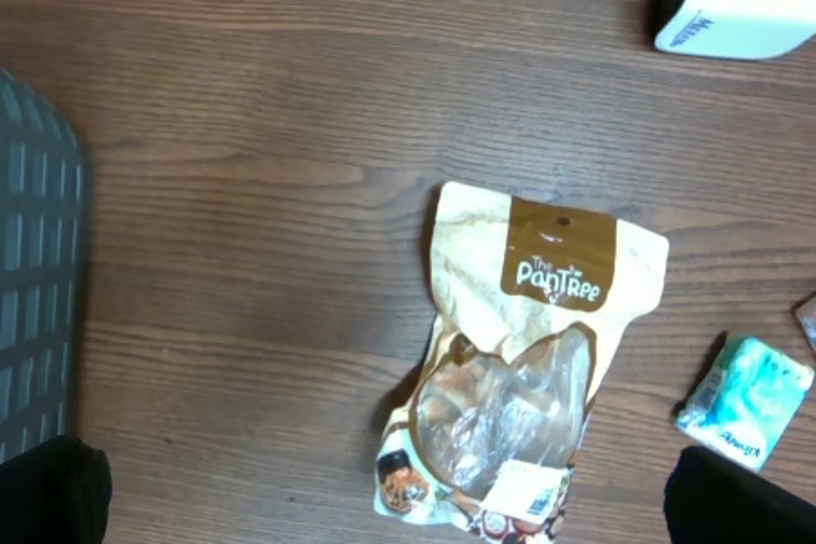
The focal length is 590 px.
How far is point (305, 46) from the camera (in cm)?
39.0
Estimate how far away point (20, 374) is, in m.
0.30
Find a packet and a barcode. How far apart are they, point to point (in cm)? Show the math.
Packet: pixel (544, 271), depth ≈ 35.3 cm
Barcode: pixel (541, 505), depth ≈ 37.3 cm
Difference in the image plane ≈ 14.9 cm
Depth difference = 37.3 − 35.3 = 2.0 cm
Distance = √(difference in the image plane² + depth difference²) = √(14.9² + 2.0²) = 15.0 cm
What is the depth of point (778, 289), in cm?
40.0
